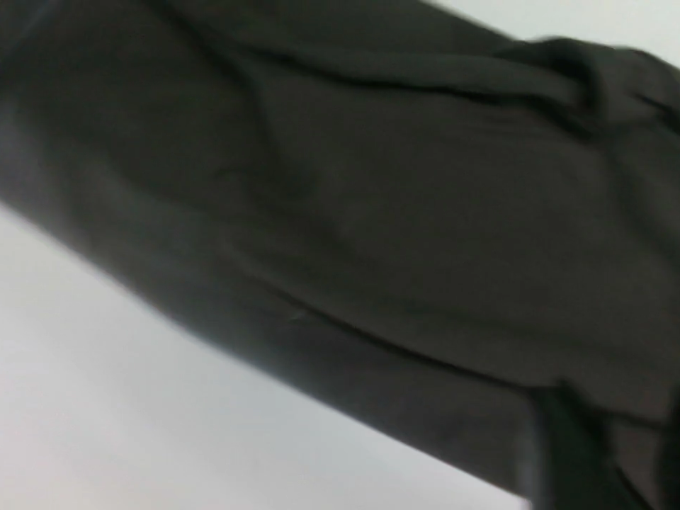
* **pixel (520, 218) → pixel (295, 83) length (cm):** 15
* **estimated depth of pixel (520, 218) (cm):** 34
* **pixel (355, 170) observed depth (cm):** 36
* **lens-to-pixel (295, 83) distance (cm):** 38
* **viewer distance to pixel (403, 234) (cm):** 35
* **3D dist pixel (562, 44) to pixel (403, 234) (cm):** 13
